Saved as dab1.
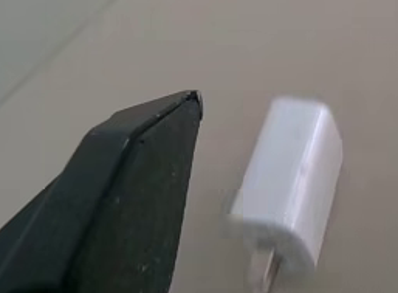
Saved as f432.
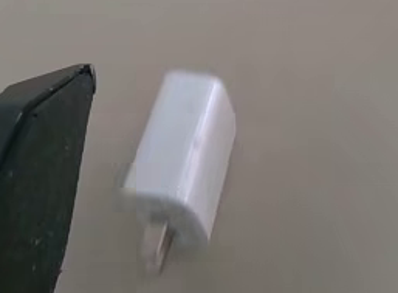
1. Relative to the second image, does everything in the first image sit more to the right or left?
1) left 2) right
2)
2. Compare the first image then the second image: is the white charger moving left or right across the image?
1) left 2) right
1)
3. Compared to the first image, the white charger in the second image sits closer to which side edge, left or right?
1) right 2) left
2)
